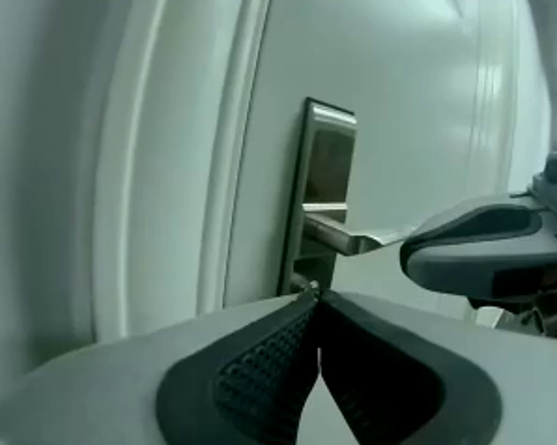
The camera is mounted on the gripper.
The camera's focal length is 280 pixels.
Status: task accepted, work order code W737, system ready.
**closer to camera: the point at (477,227) or the point at (171,236)?**
point at (477,227)

**Can you tell how far the point at (326,165) is from the camera? (in mm) Roughly is fine.**
271

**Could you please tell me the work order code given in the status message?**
The work order code is W737.

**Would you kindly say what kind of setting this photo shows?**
It shows an indoor spot in front of a pale door and its frame.

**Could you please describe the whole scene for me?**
The view looks past a pair of black gripper fingers towards a pale door with a metallic handle mounted on a dark, shiny backplate. A pale door frame is on the left, and a grey and black piece of equipment reaches in from the right.

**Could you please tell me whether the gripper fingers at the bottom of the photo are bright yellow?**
No, they are black.

